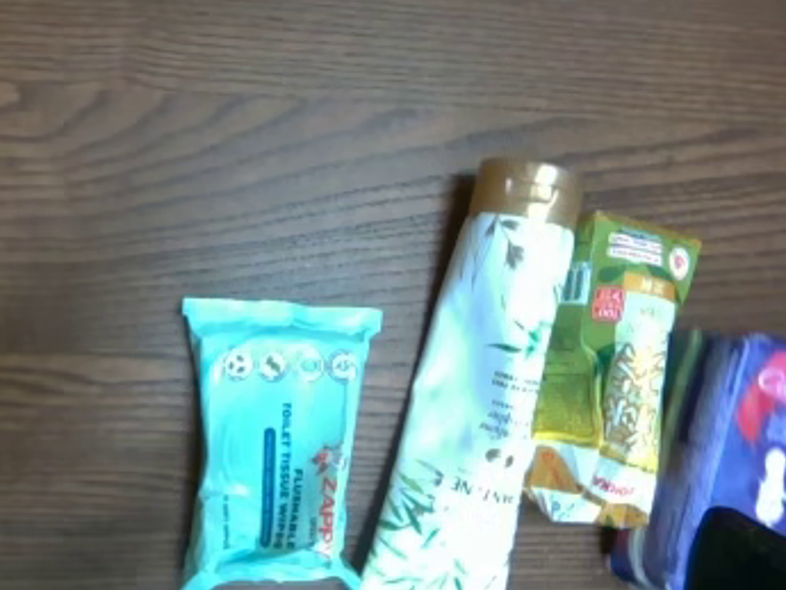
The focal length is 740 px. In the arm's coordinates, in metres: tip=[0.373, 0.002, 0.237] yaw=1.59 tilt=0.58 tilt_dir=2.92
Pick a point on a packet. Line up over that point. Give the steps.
Packet: pixel (279, 354)
Spot straight below the gripper: (203, 419)
Error right in the picture ≈ 0.032 m
Error up in the picture ≈ 0.028 m
Picture right, in the arm's axes = (cos(yaw), sin(yaw)) = (cos(1.59), sin(1.59)) = (-0.019, 1.000)
Picture up, in the arm's axes = (-sin(yaw), cos(yaw)) = (-1.000, -0.019)
Move = error right × picture right + error up × picture up = 0.032 × (-0.019, 1.000) + 0.028 × (-1.000, -0.019) = (-0.029, 0.031) m
Goal = tip + move = (0.373, 0.002) + (-0.029, 0.031) = (0.344, 0.033) m
Length of the move = √((-0.029)² + 0.031²) = 0.042 m
Already lined up (within 0.02 m)? 0.042 ≥ 0.02, so no
